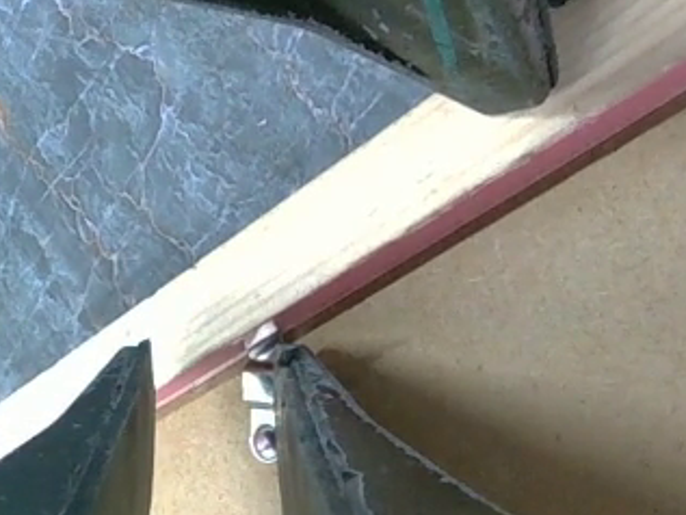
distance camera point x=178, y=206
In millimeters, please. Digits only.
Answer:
185
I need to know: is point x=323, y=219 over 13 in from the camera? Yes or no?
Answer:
no
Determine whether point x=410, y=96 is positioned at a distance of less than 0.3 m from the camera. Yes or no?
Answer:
yes
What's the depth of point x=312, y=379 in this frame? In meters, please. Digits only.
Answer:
0.123
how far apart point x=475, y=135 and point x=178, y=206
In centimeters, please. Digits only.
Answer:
7.4
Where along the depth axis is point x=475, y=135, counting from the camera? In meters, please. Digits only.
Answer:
0.130
